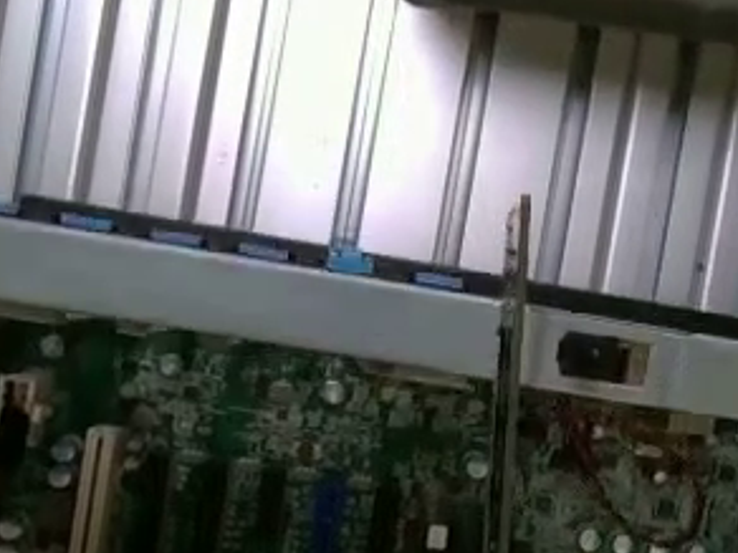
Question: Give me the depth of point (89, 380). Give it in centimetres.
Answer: Roughly 35.5cm.

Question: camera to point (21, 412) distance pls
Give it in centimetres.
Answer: Roughly 31.4cm.

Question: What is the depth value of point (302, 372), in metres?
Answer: Roughly 0.359m.

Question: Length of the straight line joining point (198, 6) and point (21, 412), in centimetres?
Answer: Roughly 16.1cm.

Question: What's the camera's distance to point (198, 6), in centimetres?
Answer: Roughly 37.6cm.

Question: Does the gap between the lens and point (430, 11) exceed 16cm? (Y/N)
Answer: Y.

